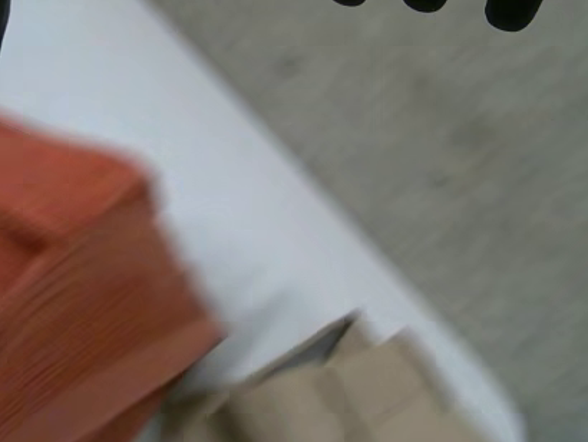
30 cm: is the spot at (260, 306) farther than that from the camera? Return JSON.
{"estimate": true}

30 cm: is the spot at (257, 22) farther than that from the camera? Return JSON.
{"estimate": true}

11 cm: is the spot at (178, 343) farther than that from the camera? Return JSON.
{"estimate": true}

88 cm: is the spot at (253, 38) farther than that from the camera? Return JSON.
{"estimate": false}

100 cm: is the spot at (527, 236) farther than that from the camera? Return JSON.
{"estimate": false}

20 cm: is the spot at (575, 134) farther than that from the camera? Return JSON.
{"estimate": true}

